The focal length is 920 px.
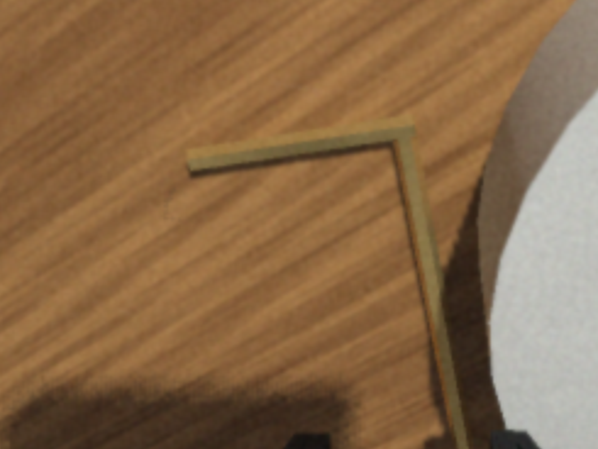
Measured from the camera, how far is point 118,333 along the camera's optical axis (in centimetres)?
14.9

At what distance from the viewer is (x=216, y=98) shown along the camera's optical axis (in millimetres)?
126

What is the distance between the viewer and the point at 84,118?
129 mm

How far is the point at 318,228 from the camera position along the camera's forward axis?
0.443ft

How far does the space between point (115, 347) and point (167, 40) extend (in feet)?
0.175

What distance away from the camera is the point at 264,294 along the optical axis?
0.467 feet

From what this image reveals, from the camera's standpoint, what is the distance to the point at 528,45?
117 millimetres

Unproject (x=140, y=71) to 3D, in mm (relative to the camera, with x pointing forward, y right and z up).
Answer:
(125, -20, 20)

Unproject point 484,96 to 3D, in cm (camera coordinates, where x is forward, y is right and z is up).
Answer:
(12.1, 2.5, 1.7)

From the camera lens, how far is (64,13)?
122mm

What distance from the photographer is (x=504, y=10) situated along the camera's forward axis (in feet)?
0.378
